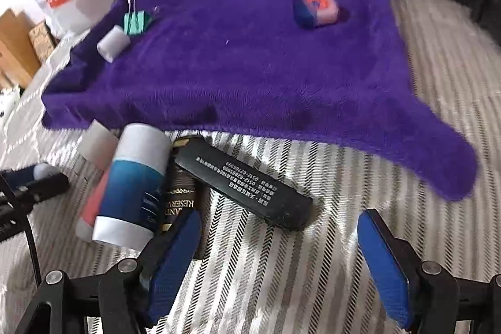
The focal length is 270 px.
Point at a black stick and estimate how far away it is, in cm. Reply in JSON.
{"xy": [243, 188], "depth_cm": 13.7}
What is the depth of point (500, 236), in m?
0.105
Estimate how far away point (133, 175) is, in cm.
13.6
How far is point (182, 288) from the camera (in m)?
0.126
